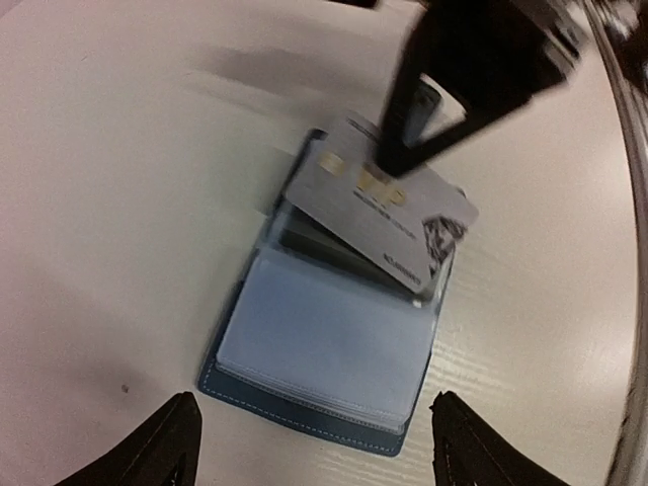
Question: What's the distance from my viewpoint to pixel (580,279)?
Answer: 20.5 centimeters or so.

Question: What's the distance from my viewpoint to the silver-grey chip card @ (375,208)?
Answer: 16.4 centimeters or so.

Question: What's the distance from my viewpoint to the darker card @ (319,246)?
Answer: 17.1 centimeters or so.

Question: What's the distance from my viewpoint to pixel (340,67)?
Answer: 23.2 centimeters or so.

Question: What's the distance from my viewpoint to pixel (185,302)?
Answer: 16.2 centimeters or so.

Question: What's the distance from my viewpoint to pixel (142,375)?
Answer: 14.6 centimeters or so.

